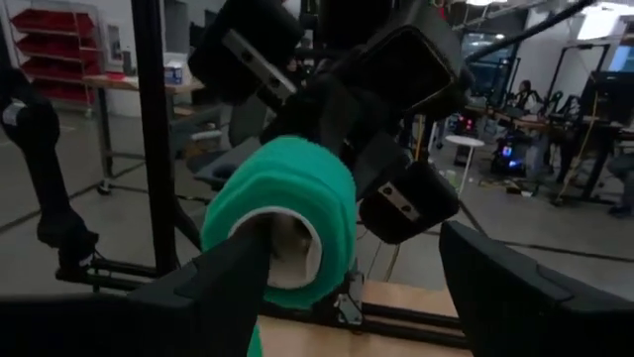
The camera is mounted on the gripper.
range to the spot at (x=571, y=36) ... 433.0 centimeters.
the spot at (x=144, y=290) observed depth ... 6.1 centimeters.
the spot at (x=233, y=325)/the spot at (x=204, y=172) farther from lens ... The spot at (x=204, y=172).
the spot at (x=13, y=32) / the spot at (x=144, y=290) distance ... 598.8 centimeters.
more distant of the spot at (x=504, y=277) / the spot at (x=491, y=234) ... The spot at (x=491, y=234).
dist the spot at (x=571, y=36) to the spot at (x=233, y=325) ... 584.0 centimeters.
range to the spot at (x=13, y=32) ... 412.8 centimeters.
